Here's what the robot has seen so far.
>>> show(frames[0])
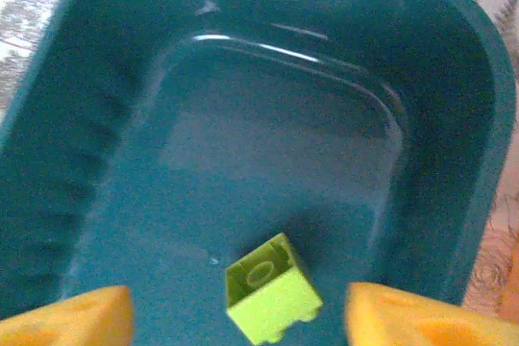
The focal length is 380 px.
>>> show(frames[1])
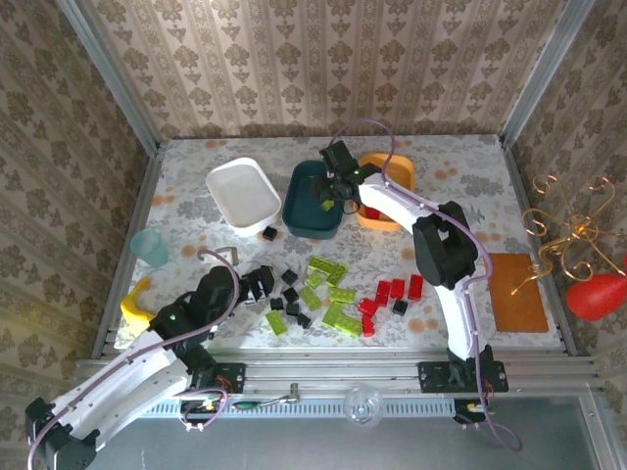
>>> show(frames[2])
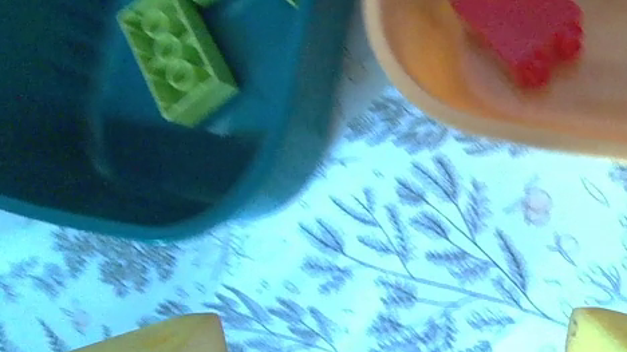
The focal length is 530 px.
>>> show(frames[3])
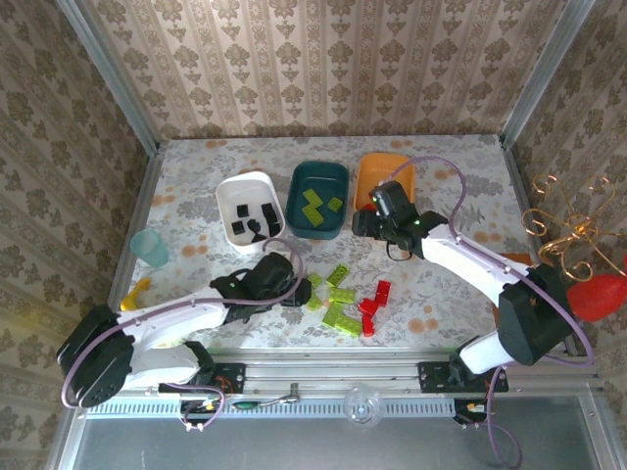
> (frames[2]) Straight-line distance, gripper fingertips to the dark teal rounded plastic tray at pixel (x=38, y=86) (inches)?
about 9.5in
